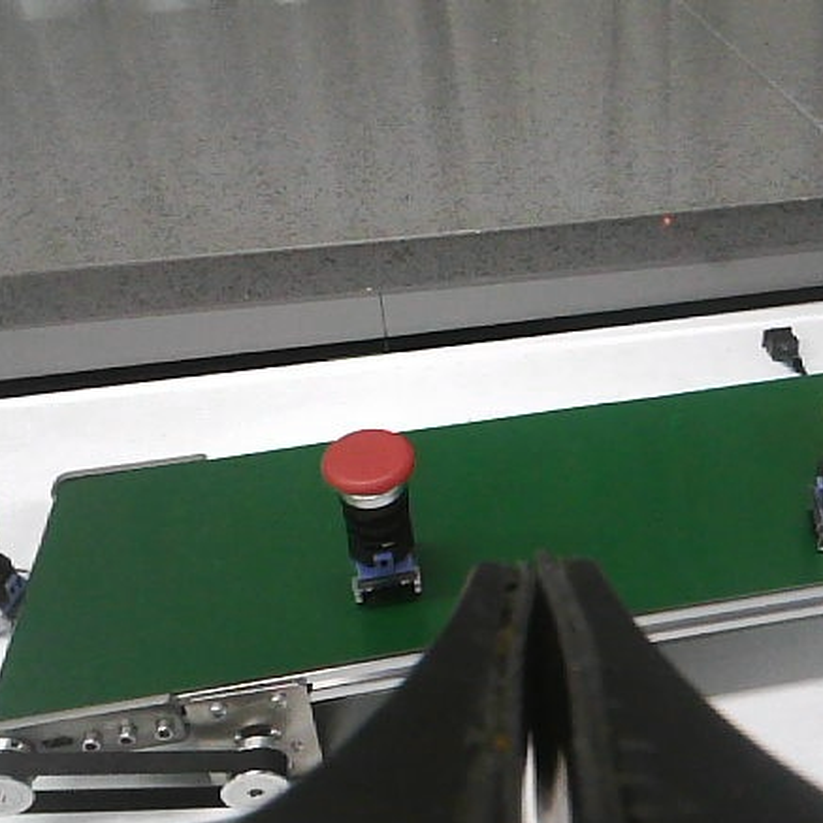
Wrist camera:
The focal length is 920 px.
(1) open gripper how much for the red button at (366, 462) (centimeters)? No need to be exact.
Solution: About 4 centimeters, judging by the image.
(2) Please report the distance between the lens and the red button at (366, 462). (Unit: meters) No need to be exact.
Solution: The depth is 0.37 meters.
